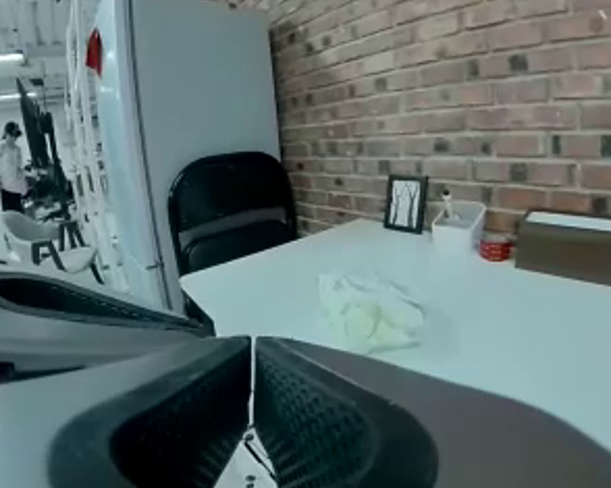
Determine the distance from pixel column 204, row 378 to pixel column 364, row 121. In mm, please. 912
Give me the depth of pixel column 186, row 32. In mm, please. 753
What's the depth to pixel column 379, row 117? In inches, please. 33.1
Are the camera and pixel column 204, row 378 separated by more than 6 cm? yes
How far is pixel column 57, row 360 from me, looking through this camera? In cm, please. 7.2
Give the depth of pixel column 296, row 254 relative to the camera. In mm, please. 759
